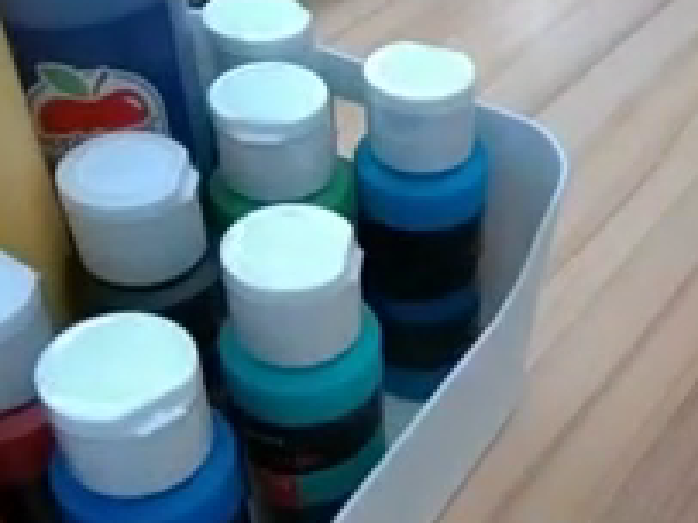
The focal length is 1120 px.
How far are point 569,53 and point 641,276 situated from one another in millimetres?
147

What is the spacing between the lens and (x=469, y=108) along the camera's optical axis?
0.28m

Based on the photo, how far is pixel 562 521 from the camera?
29.8 cm

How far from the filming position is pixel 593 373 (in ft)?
1.12

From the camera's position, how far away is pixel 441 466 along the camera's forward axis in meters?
0.28

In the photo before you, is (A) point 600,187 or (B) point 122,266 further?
(A) point 600,187

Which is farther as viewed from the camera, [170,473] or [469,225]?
[469,225]

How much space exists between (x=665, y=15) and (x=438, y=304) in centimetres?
27.0

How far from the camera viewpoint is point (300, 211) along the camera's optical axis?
0.24m

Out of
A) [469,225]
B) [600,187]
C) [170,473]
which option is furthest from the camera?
[600,187]

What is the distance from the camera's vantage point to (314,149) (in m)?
0.27

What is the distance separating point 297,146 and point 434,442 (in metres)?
0.08

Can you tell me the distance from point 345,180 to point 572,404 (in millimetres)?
101

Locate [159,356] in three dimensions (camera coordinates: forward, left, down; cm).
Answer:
(20.8, 3.2, 1.7)

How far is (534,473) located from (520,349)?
0.119 feet

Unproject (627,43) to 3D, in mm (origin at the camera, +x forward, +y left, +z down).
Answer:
(494, -123, -97)

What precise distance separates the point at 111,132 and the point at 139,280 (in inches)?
1.26

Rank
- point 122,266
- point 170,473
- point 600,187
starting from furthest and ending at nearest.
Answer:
point 600,187, point 122,266, point 170,473

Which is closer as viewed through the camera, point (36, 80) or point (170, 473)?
point (170, 473)

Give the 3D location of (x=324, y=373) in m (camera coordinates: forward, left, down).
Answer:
(0.237, 0.004, 0.023)

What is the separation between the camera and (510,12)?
0.51m

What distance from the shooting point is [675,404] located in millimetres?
328

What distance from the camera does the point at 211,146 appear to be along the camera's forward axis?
0.966 feet
